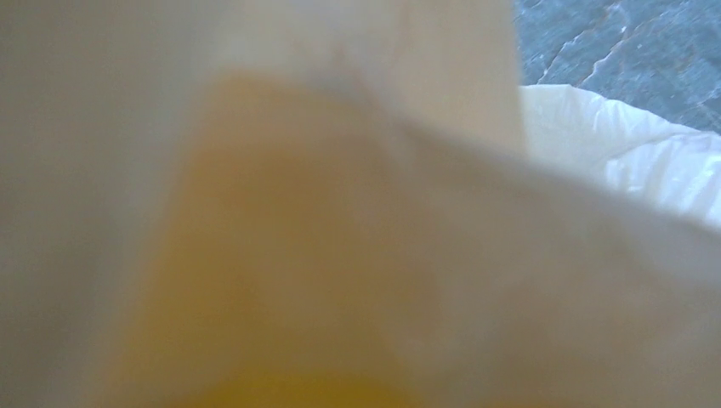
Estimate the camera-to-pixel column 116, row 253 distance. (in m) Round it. Pixel column 116, row 253 appears at a camera distance of 0.16 m.
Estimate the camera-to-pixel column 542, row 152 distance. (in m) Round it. Pixel column 542, row 152 appears at a camera distance of 0.21 m.
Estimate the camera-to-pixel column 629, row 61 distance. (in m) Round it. Pixel column 629, row 61 appears at a camera distance of 0.23 m.
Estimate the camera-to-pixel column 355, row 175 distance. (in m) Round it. Pixel column 355, row 175 appears at a camera distance of 0.19 m.
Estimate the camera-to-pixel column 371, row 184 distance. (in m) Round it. Pixel column 371, row 184 appears at a camera distance of 0.19 m.
